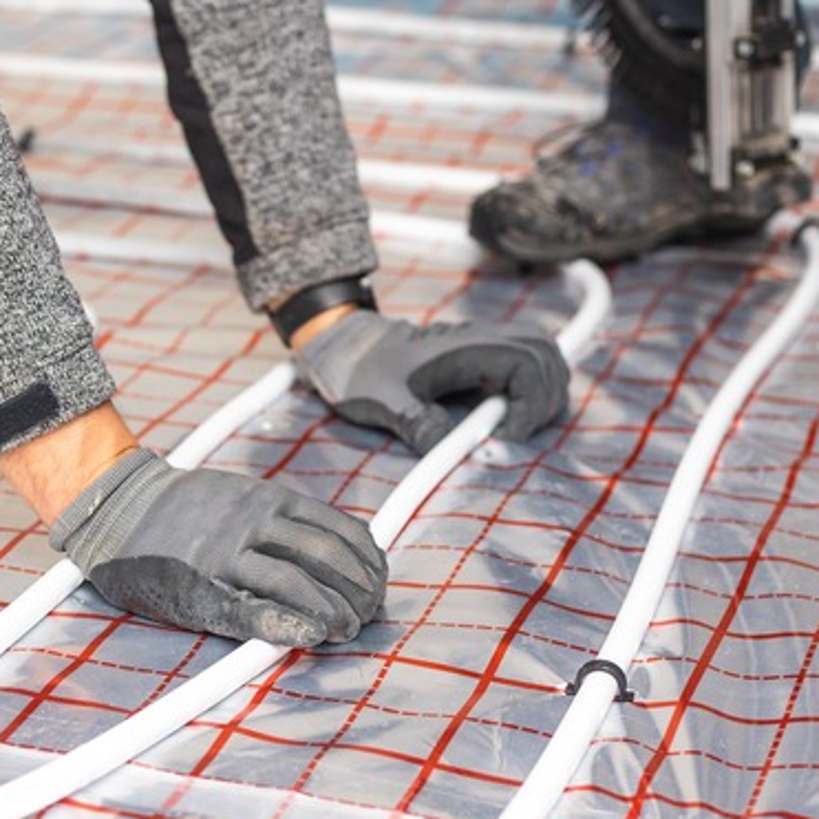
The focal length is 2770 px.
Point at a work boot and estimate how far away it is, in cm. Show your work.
Position in the image: (621, 199)
Endpoints: (471, 208), (811, 182)
Span in the image = sqrt((811 - 471)^2 + (208 - 182)^2) = 341 px
Actual span: about 26.2 cm
Depth = focal length * actual span / span in the image = 2770 * 26.2 / 341 = 212.8 cm
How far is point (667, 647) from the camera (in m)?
1.598
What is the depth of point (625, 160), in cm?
215.0
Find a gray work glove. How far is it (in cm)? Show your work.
Position in the image: (224, 552)
Endpoints: (60, 517), (383, 592)
Span in the image = sqrt((383 - 60)^2 + (592 - 517)^2) = 332 px
Actual span: about 19.2 cm
Depth = focal length * actual span / span in the image = 2770 * 19.2 / 332 = 160.2 cm
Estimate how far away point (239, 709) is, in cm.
155.8
